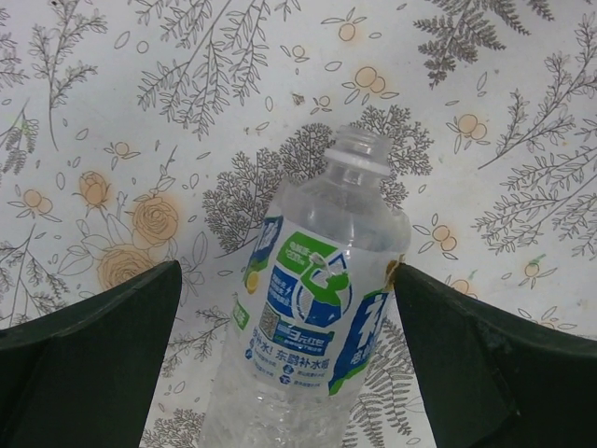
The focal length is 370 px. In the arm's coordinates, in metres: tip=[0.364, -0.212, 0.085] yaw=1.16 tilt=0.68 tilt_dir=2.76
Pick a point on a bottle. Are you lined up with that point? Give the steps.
Bottle: at (310, 310)
Where the gripper would land if lowered straight down: (287, 271)
Error right in the picture ≈ 0.008 m
Error up in the picture ≈ -0.012 m
Picture right, in the arm's axes = (cos(yaw), sin(yaw)) = (cos(1.16), sin(1.16)) = (0.399, 0.917)
Picture up, in the arm's axes = (-sin(yaw), cos(yaw)) = (-0.917, 0.399)
Move = error right · picture right + error up · picture up = 0.008 · (0.399, 0.917) + (-0.012) · (-0.917, 0.399) = (0.014, 0.003) m
New position = tip + move = (0.364, -0.212) + (0.014, 0.003) = (0.378, -0.209) m
Distance to move = √(0.014² + 0.003²) = 0.014 m
Lined up (within 0.02 m)? 0.014 < 0.02, so yes
